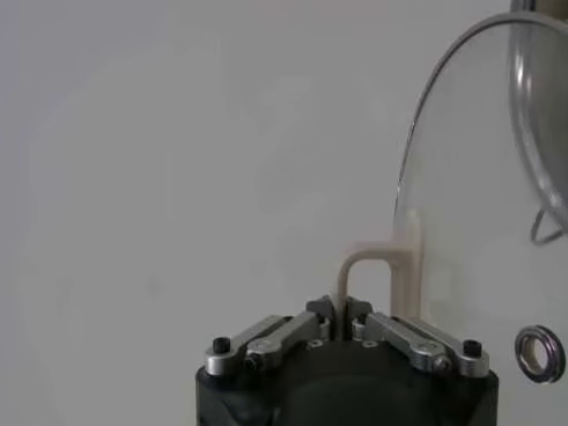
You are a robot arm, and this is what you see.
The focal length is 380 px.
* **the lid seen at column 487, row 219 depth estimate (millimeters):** 479
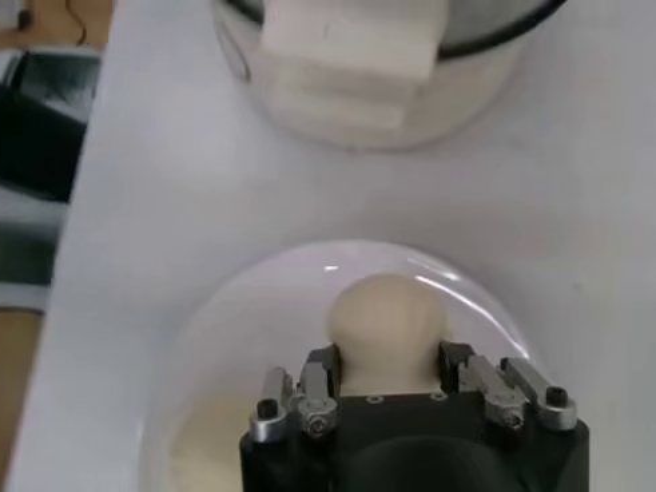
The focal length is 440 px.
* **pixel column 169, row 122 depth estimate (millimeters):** 407
